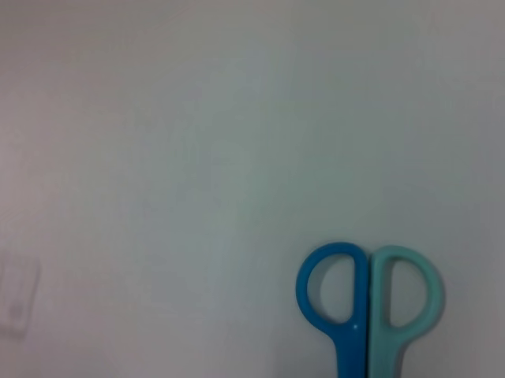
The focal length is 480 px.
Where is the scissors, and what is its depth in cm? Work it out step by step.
Pixel: (367, 340)
Opposite edges: (301, 310), (442, 310)
Apparent span = 442 − 301 = 141 px
Real span ≈ 5.3 cm
Distance = focal length × real span / apparent span = 480 × 5.3 / 141 = 18.0 cm
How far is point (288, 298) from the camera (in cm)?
19.0
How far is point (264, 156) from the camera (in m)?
0.19
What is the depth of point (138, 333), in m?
0.19
